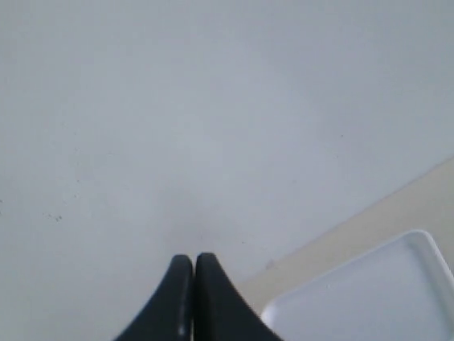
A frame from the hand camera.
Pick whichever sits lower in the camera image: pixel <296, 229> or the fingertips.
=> the fingertips
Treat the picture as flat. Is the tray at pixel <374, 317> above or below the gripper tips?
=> below
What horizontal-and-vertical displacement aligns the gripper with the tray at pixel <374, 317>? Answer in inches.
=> right 8.2 in and down 9.4 in
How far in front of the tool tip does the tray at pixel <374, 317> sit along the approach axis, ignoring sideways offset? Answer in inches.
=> 10.5 in
